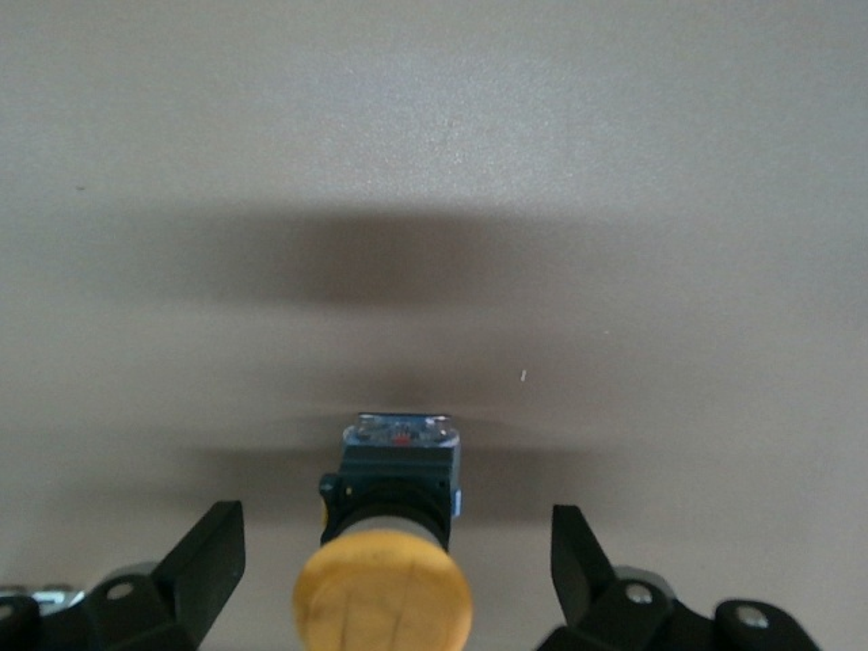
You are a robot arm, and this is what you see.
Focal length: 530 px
[request] What left-right shift would put the TCP in line with the yellow button?
[reply] 0.002 metres to the left
